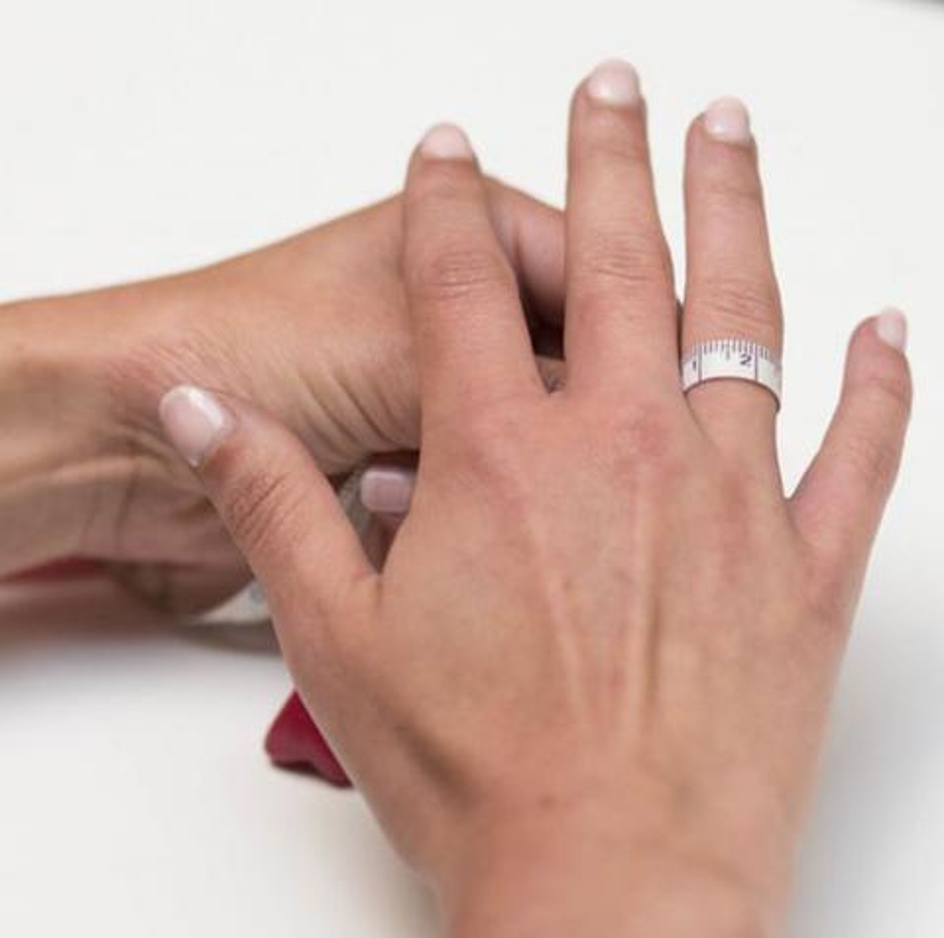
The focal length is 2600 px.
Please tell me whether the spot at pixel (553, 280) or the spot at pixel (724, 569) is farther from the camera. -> spot at pixel (553, 280)
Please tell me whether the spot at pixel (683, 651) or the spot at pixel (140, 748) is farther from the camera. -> spot at pixel (140, 748)
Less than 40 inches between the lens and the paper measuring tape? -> yes
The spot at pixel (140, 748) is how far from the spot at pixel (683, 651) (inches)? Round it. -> 5
